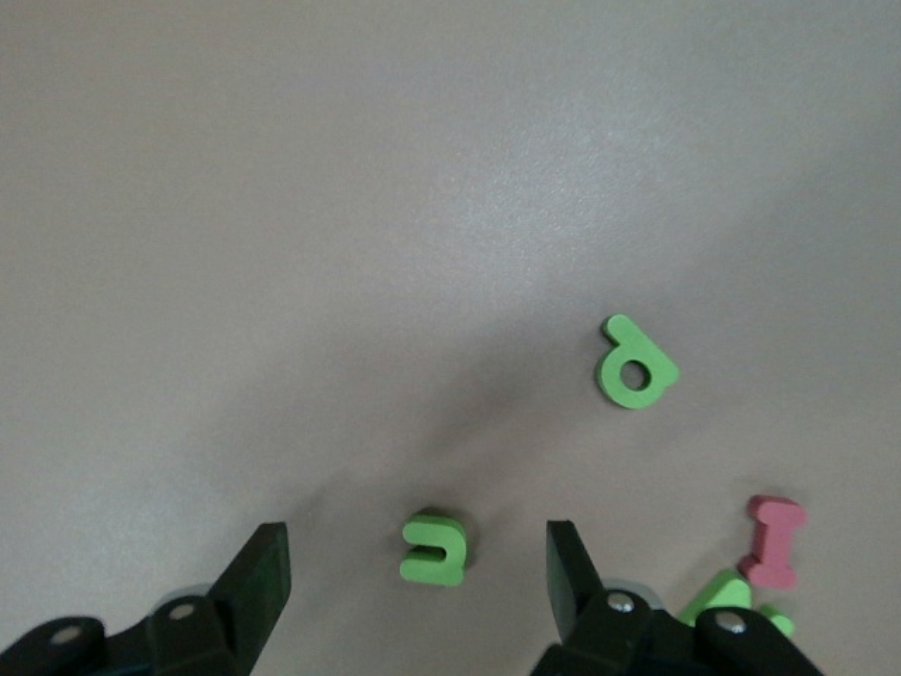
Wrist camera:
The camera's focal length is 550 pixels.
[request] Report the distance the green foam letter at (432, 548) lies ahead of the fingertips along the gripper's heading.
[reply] 4.4 cm
